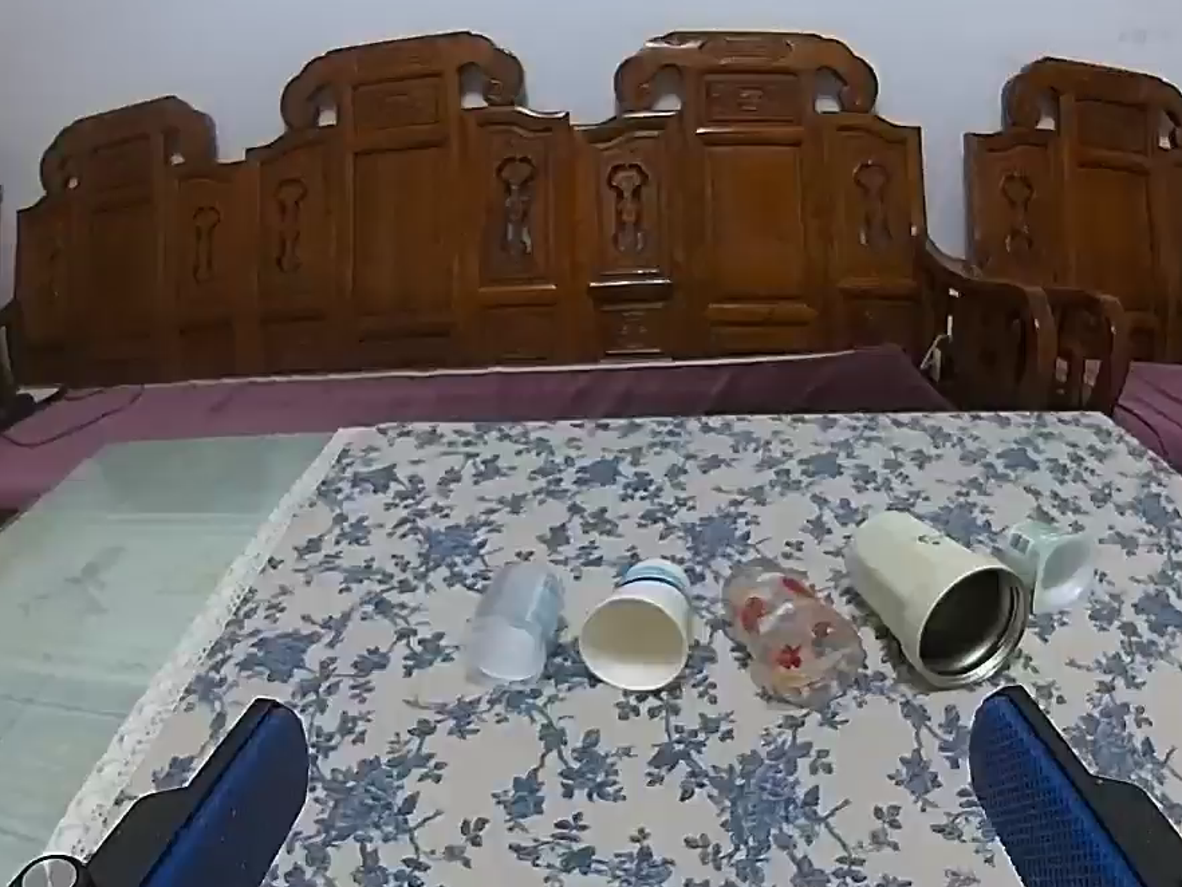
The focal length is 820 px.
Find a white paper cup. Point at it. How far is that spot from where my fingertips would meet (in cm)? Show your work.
Where the fingertips would meet: at (642, 683), depth ≈ 13.1 cm
White paper cup: at (631, 643), depth ≈ 52.7 cm
Ahead = object depth - fingertip depth = 52.7 - 13.1 = 39.6 cm
Right of the fingertips ≈ -0.7 cm
Down from the fingertips ≈ 7.9 cm
Straight-line distance = √(ahead² + right² + down²) = √(39.6² + (-0.7)² + 7.9²) = 40.4 cm
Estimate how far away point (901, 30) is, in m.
1.466
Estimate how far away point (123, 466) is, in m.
0.906
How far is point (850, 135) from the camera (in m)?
1.514
